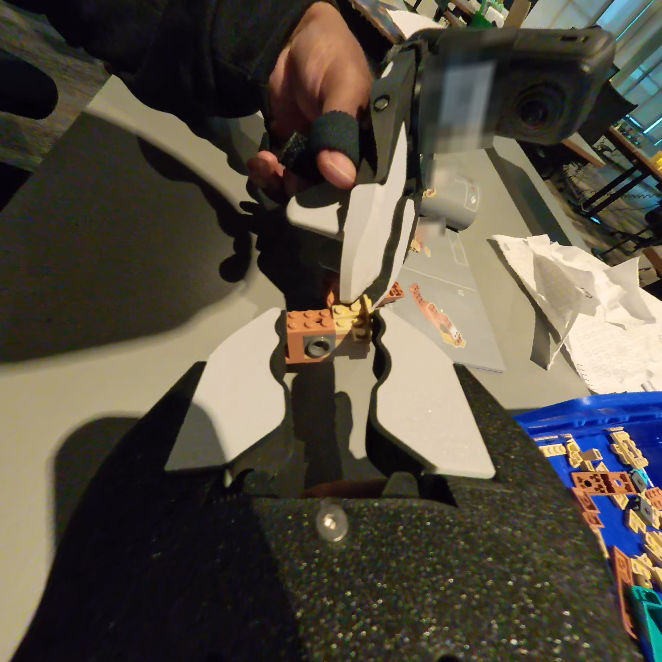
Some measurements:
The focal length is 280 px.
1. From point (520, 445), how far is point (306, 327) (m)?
0.094 meters
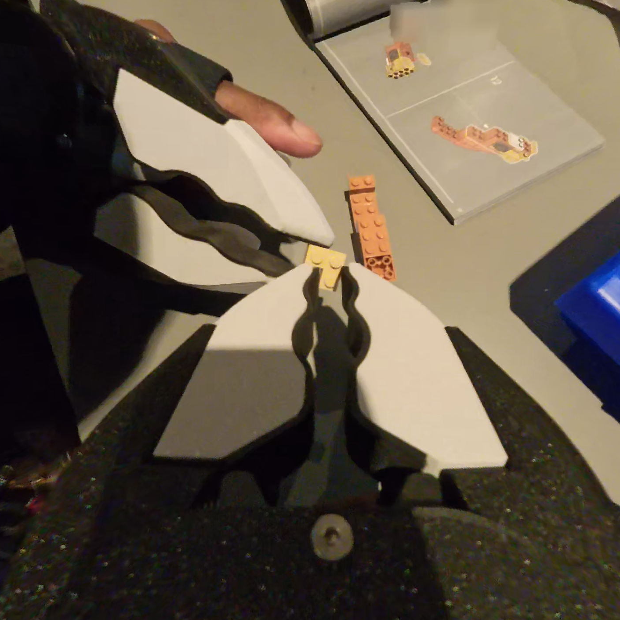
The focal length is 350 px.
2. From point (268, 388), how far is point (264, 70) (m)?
0.280 meters
